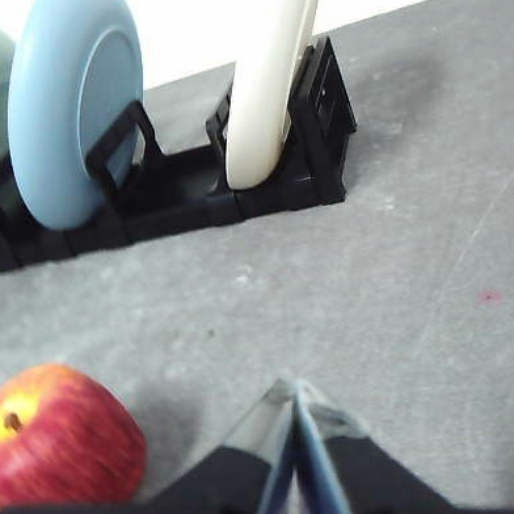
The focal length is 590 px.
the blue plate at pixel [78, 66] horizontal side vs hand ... left
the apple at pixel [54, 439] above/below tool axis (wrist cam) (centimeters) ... 7.3 down
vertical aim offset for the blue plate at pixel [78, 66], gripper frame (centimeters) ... 6.1 up
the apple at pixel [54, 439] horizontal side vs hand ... left
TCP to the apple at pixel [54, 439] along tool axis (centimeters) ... 8.2
